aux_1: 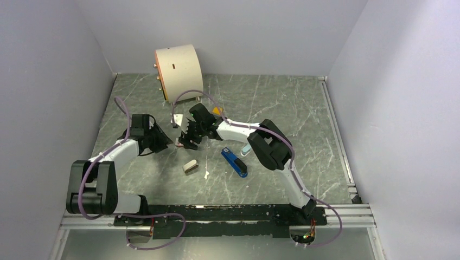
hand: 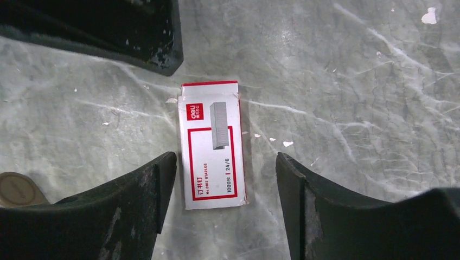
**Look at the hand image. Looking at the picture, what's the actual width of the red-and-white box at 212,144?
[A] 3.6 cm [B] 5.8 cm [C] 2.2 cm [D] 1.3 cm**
[A] 3.6 cm

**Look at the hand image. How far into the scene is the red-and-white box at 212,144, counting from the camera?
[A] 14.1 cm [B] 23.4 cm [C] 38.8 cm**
[A] 14.1 cm

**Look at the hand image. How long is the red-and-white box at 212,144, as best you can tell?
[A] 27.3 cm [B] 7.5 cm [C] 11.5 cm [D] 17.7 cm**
[B] 7.5 cm

